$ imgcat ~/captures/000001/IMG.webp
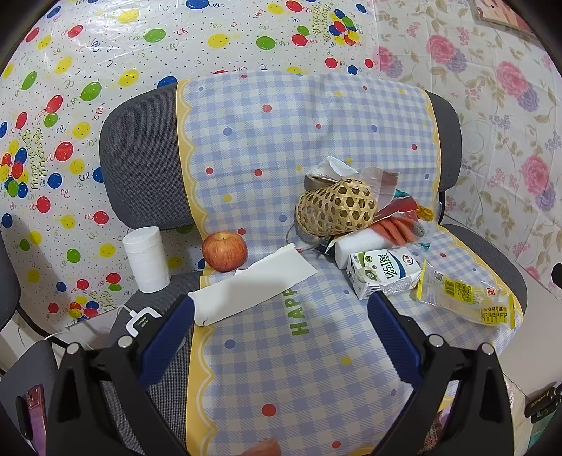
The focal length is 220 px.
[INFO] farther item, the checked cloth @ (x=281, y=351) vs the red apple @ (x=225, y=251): The red apple
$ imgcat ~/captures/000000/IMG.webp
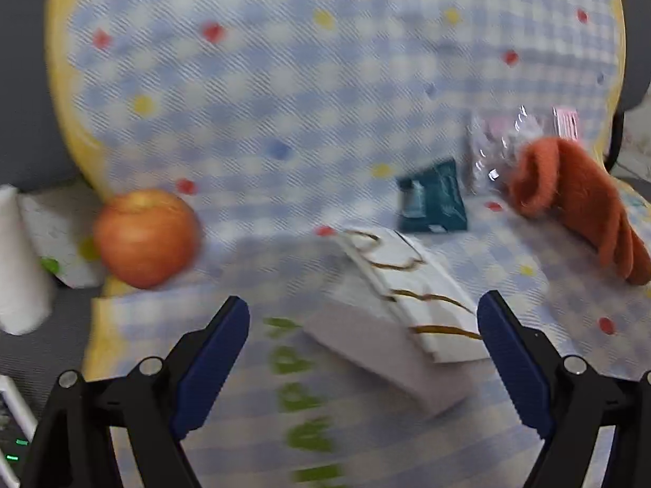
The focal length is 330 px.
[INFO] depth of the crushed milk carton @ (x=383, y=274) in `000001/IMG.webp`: 297 millimetres
